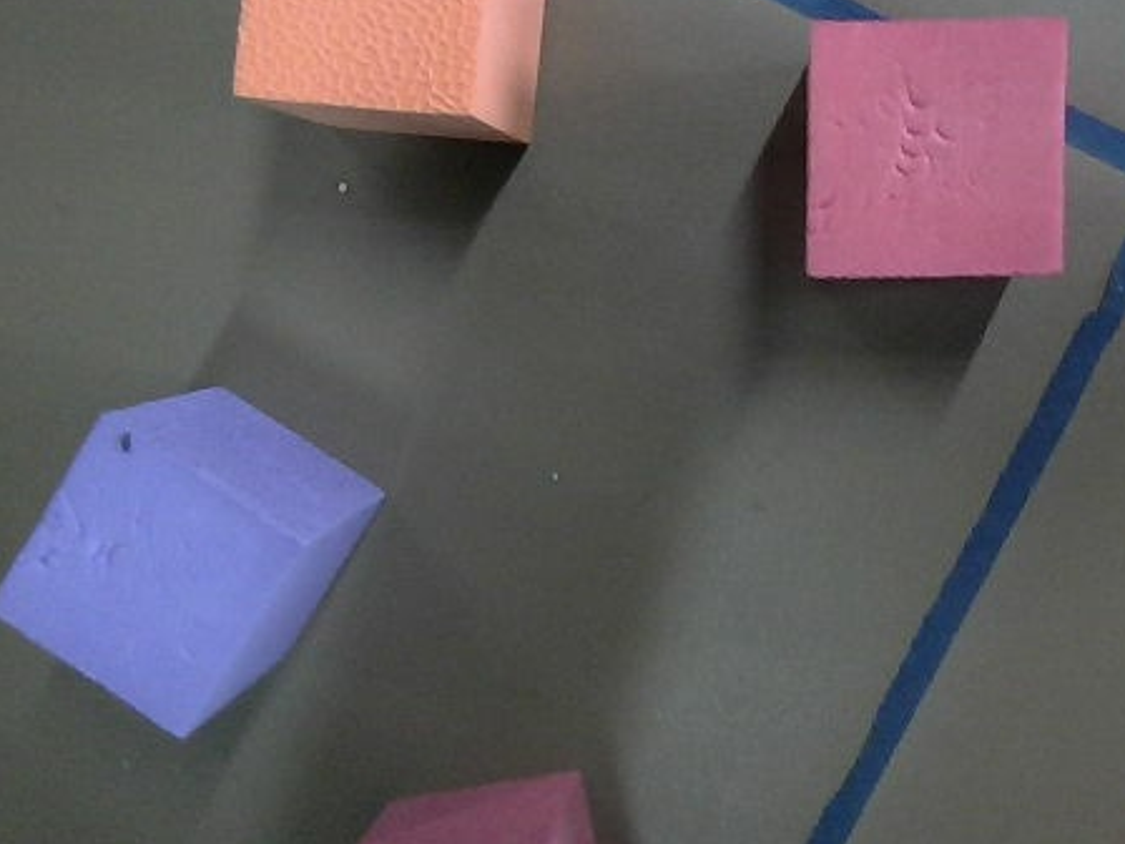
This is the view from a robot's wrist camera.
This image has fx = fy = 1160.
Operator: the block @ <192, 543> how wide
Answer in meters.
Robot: 0.076
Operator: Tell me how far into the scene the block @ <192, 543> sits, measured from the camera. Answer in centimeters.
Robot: 28.6
